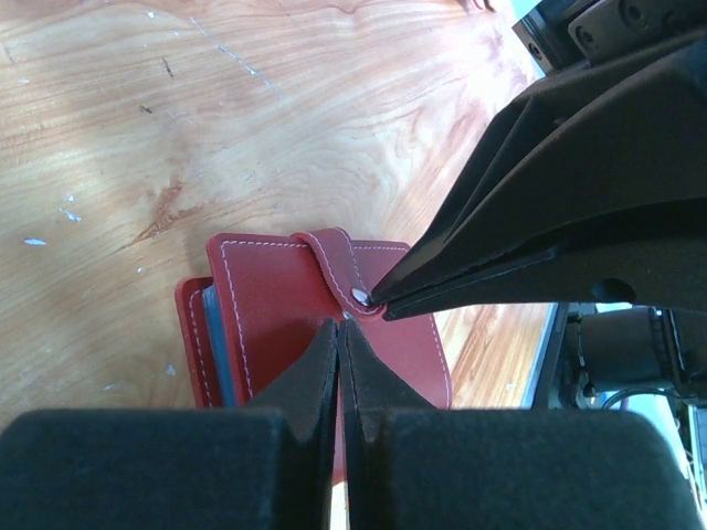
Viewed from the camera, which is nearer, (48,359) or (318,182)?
(48,359)

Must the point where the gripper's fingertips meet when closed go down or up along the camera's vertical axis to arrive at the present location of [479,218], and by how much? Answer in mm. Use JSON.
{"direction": "up", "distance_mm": 31}

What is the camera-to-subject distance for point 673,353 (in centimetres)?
32.5

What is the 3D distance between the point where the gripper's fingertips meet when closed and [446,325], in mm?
113

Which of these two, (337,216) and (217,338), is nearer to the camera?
(217,338)

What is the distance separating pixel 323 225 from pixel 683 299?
0.410 ft

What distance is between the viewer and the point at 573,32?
3.96 inches

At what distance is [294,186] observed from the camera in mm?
181

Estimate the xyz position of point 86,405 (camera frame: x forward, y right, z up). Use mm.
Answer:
(109, -62, -33)

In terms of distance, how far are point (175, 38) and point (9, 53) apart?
0.170 ft

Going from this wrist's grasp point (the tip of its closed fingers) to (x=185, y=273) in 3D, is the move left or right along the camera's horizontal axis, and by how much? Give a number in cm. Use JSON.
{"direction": "left", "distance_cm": 4.5}

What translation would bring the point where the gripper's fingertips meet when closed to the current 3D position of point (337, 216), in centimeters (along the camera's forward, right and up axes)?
(4.9, -0.3, 4.0)

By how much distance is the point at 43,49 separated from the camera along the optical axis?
118 mm

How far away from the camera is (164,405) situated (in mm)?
123

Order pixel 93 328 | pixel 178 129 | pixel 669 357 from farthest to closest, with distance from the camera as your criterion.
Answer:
1. pixel 669 357
2. pixel 178 129
3. pixel 93 328

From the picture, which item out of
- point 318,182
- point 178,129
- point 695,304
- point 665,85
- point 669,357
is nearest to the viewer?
point 665,85

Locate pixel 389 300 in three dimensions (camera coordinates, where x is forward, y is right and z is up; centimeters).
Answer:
(15.4, 1.1, -1.2)

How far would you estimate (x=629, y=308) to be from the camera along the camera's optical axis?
37.1cm

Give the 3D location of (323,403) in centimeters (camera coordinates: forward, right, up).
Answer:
(8.2, -0.5, -2.4)

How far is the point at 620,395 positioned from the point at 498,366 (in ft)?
0.508

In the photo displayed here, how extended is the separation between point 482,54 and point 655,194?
1.171 ft

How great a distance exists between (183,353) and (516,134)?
11.0 cm

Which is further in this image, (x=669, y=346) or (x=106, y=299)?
(x=669, y=346)

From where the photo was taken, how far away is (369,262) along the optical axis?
172 millimetres

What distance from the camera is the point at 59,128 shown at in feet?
0.384

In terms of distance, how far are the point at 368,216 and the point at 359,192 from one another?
0.011 metres

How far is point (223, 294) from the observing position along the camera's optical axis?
0.421 ft
